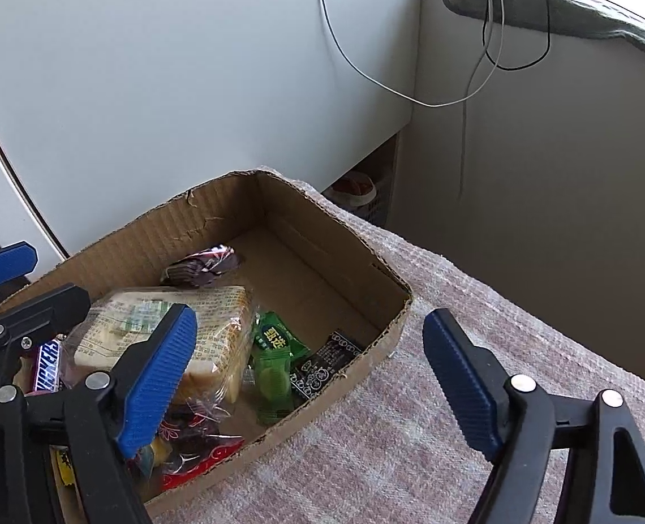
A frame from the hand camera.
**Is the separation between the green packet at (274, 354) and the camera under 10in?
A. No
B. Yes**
B

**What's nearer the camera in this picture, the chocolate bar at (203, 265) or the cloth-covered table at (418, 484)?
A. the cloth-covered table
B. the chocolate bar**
A

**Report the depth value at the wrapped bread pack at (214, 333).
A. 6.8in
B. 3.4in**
A

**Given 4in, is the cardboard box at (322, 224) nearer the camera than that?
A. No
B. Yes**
A

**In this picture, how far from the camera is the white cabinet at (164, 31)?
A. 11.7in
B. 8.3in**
B

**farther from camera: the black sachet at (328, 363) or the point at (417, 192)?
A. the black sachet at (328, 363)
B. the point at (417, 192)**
B

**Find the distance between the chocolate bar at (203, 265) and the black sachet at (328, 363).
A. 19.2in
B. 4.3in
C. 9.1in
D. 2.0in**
B

